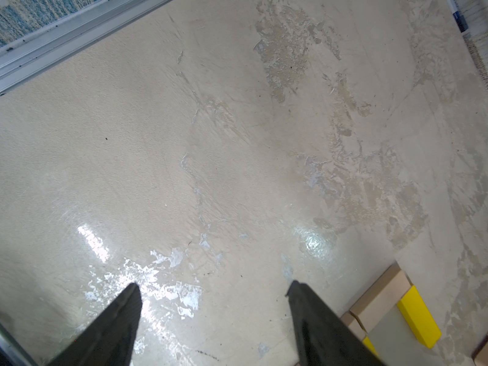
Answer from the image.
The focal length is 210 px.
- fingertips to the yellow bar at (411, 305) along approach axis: 11.7 centimetres
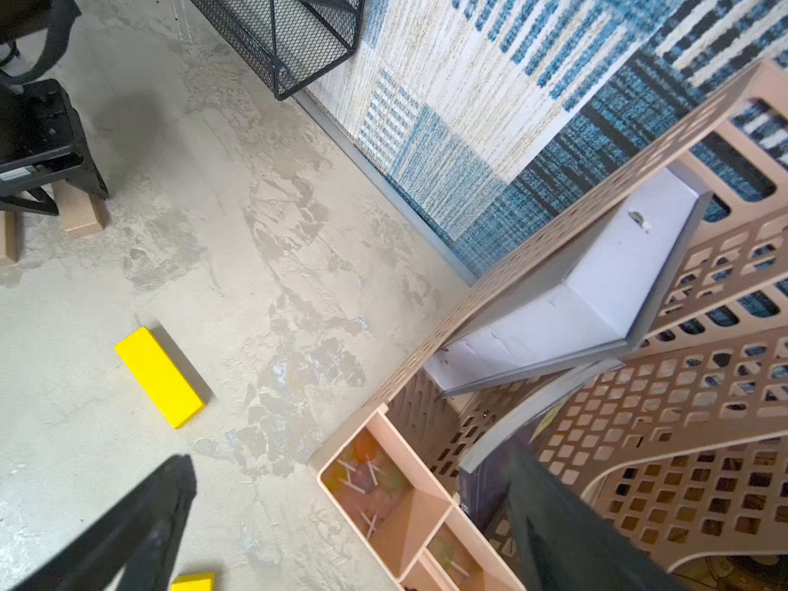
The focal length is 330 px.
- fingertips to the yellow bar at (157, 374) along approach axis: 17.6 centimetres
